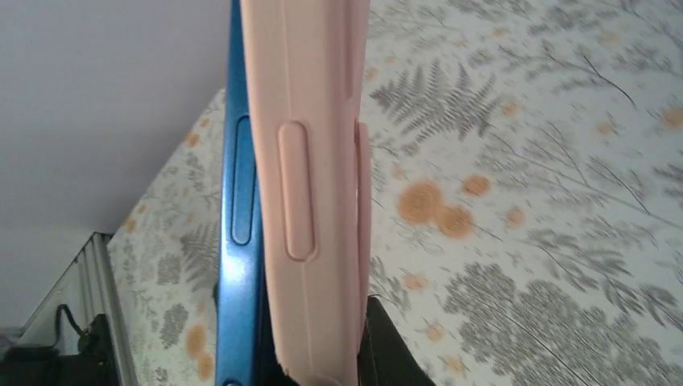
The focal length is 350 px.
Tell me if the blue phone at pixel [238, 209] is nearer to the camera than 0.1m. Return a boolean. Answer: True
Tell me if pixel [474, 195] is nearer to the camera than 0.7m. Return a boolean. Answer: True
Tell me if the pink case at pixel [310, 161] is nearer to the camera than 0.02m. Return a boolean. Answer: False
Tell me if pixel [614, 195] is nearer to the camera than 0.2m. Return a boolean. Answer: False
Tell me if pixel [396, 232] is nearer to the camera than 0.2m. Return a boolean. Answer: False
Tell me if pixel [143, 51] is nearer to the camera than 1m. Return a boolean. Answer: True
